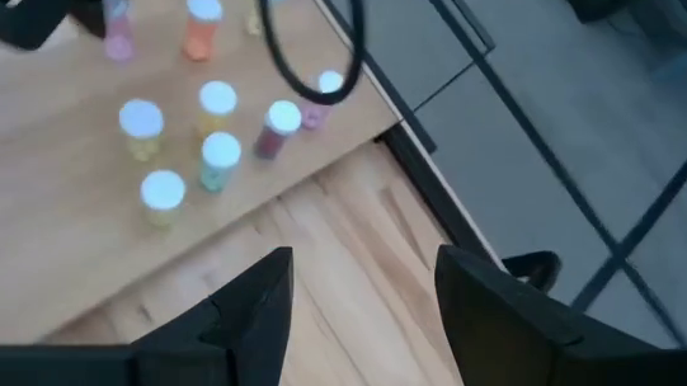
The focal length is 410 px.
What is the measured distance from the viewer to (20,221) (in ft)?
0.89

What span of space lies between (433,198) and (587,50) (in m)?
2.33

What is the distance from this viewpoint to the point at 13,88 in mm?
295

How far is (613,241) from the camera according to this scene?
6.135 feet

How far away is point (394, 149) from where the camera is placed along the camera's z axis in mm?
476

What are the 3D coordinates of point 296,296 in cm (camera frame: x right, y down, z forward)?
(-4.4, 9.7, 38.5)

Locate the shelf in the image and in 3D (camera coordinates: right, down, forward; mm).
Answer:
(31, 217), at (-216, 17, 275)

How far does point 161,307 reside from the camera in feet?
1.09

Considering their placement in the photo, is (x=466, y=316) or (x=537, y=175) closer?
(x=466, y=316)

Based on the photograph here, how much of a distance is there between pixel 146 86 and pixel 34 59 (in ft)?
0.27

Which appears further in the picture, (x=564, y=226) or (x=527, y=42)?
(x=527, y=42)

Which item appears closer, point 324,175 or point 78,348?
point 78,348

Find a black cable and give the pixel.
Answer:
(277,57)

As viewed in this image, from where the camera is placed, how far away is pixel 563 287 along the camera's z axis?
5.469 feet

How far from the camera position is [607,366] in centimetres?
4.9

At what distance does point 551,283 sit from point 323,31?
1.224 feet

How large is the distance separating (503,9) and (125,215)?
2254 mm

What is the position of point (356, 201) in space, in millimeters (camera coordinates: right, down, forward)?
(13, 9, 444)

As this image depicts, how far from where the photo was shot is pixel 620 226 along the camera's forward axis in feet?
6.33
